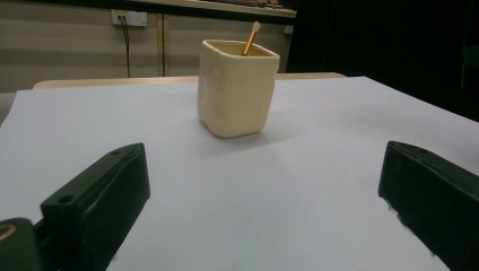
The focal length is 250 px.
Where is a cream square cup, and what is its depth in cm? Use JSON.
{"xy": [236, 86], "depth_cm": 28.2}
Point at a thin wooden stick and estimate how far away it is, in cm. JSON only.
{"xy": [251, 37], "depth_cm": 33.8}
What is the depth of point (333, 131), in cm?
39.1
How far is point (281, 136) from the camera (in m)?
0.35
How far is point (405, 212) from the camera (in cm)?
7.3
